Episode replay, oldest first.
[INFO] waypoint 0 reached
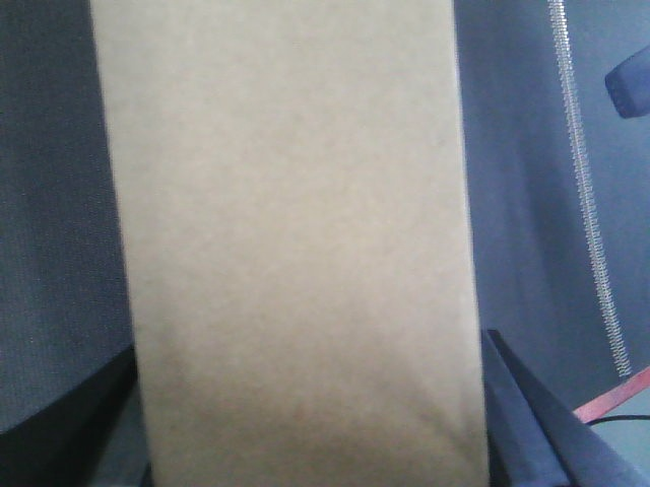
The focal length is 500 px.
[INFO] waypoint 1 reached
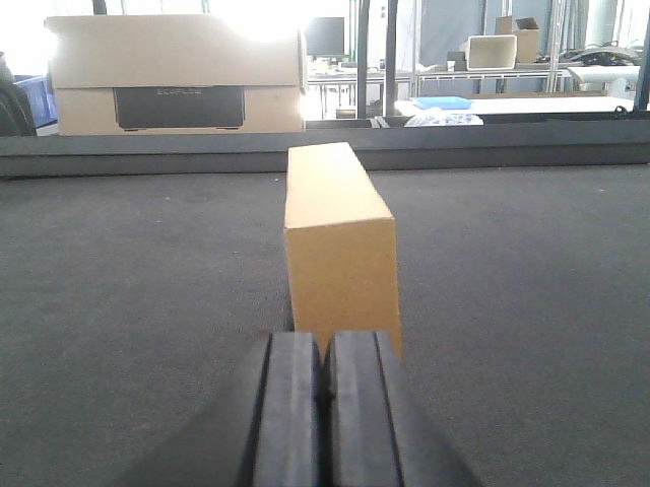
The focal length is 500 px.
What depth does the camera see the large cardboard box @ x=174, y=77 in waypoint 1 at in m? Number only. 0.939
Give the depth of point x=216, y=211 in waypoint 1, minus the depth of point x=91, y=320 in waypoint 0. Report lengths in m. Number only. 0.489
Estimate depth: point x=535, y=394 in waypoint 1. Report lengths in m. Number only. 0.346
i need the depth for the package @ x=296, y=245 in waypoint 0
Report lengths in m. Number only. 0.073
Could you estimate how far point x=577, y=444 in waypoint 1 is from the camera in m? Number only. 0.302
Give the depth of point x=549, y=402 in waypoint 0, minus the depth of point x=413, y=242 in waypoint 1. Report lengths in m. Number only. -0.540
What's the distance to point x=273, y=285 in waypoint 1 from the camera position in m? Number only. 0.514
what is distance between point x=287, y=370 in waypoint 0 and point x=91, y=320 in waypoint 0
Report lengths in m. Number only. 0.225
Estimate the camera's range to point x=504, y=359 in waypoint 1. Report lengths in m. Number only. 0.383
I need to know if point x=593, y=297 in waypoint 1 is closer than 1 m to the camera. Yes.
